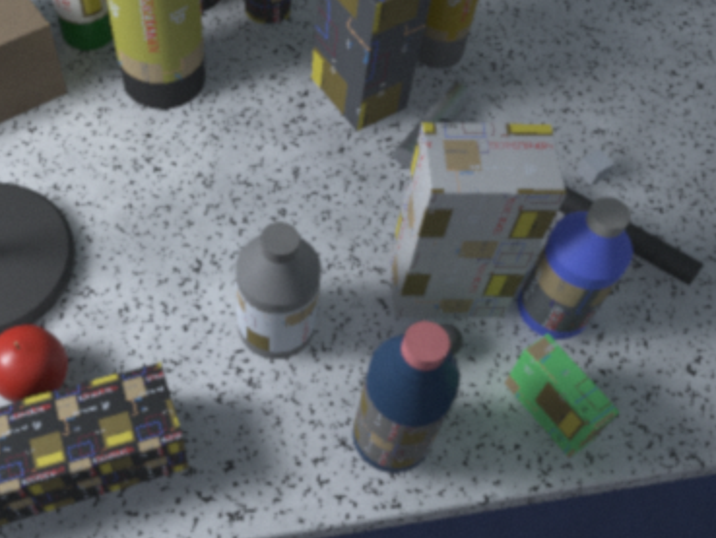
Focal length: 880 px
> Give me the depth of the bottle located at (577, 269). Tell me briefly.
The depth is 71.8cm.
> camera to point (590, 183) distance pls
Tell me briefly.
Depth: 90.3cm.
> For the box located at (51, 451) and point (569, 455), which is farther from the camera? Tell me briefly.
The farther one is point (569, 455).
> Say the depth of point (99, 418). Tell me briefly.
It's about 65.4cm away.
> I want to know how far point (307, 403) is from the camera. Tell me briefly.
Roughly 75.1cm from the viewpoint.
> Distance of point (130, 208) from the lens? Tell me briefly.
Roughly 83.6cm.
> What depth does the camera see point (293, 237) at? Tell me briefly.
Around 66.8cm.
